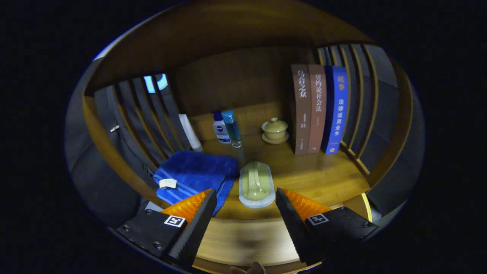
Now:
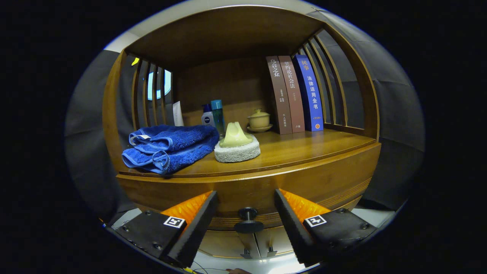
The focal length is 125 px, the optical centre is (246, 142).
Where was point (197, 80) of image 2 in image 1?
[199, 78]
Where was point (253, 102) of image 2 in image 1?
[269, 104]
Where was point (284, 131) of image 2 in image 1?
[299, 153]
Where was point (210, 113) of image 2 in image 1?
[223, 123]
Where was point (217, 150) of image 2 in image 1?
[241, 199]
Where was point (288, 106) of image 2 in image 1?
[308, 130]
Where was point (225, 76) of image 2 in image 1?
[234, 72]
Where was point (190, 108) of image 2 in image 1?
[197, 111]
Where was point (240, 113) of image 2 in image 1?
[254, 116]
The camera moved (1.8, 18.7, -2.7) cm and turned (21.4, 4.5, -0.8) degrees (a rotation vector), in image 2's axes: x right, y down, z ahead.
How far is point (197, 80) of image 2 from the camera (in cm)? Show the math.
Match in image 1: (199, 78)
Lens distortion: too large to triangulate
Estimated depth ≈ 42.9 cm
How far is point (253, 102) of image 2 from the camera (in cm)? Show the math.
Match in image 1: (269, 104)
Lens distortion: too large to triangulate
Estimated depth ≈ 45.7 cm
